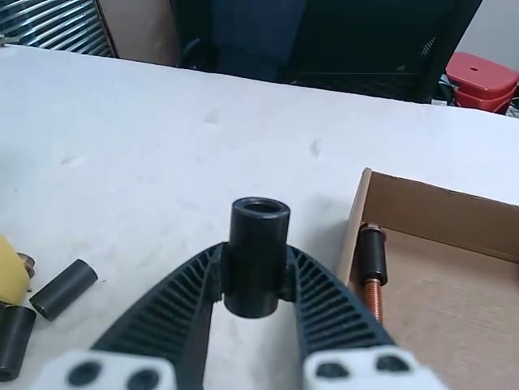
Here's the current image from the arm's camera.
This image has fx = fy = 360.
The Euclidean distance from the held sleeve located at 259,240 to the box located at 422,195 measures 6.7 inches.
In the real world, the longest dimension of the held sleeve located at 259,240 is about 1.7 inches.
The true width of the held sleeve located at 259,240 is 0.9 inches.
